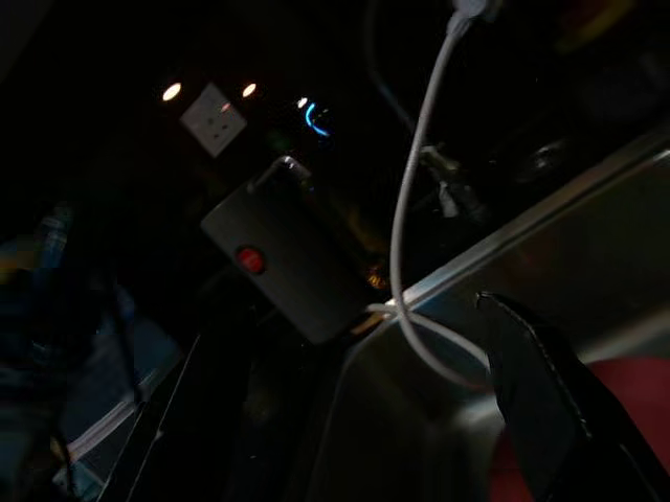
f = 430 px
> Along the viewing direction, how far away is the spot at (580, 426)? [mm]
65 millimeters.
> Depth-wise, the spot at (404, 469) or the spot at (291, 162): which comes first?
The spot at (404, 469).
> Distance from camera: which is greater, the spot at (359, 231) or the spot at (382, 332)?
The spot at (359, 231).
> What's farther from the viewpoint: the spot at (444, 395) or the spot at (276, 129)?
The spot at (276, 129).
> What is the true 3D distance from the spot at (404, 469) to the spot at (444, 395)? [mm]
97 millimeters.
> Say how far the spot at (580, 426) is from the spot at (382, 332). [mm]
452 millimeters.
